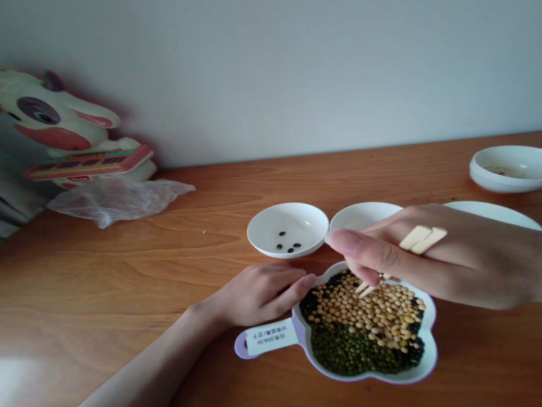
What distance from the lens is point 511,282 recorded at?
93 mm

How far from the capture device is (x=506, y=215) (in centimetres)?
23.6

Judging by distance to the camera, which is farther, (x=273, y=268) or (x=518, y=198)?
(x=518, y=198)

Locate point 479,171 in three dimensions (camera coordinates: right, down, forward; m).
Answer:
(0.333, -0.067, 0.328)

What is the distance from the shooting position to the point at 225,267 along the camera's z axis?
343 mm

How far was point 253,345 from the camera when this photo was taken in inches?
8.28

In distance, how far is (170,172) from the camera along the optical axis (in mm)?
620

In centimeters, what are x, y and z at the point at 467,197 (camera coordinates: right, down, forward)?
(33.6, -1.4, 34.9)

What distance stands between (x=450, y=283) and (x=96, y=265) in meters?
0.509

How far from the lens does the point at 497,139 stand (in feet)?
1.614

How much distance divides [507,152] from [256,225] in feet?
1.436

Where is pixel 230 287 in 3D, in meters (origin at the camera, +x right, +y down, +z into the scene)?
(-0.047, 0.133, 0.262)

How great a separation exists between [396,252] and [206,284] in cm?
29.7

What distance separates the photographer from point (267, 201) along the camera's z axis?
0.448 metres

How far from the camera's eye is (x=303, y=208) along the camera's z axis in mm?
317

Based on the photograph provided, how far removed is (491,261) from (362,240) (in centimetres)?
6.2

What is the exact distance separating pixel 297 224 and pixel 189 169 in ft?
1.446

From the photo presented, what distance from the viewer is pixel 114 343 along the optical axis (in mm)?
287

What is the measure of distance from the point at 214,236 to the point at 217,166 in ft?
1.029
